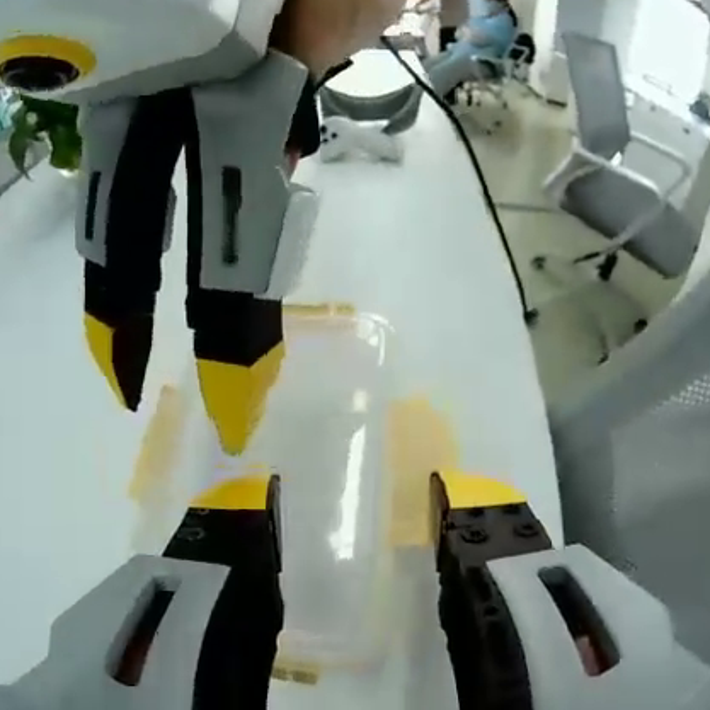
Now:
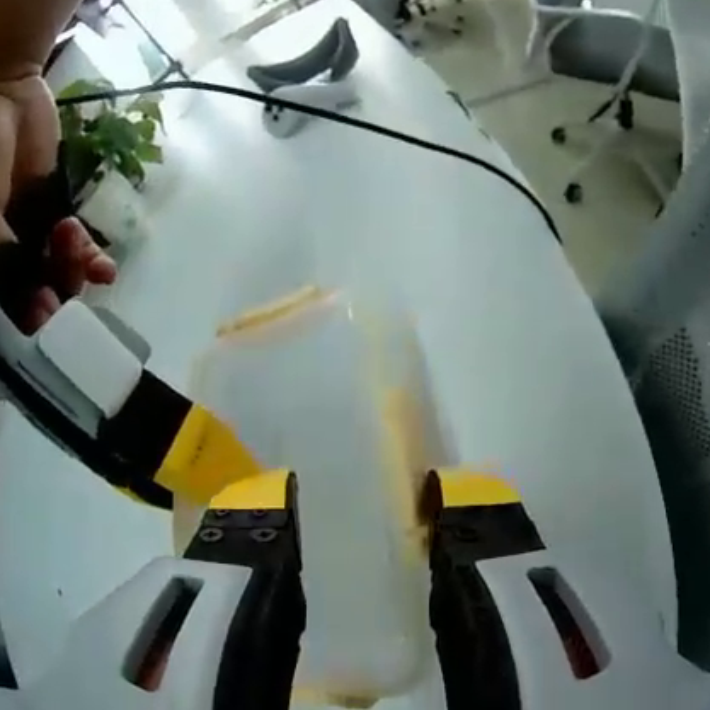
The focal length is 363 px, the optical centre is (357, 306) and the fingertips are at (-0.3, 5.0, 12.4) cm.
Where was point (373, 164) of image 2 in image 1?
[400, 219]
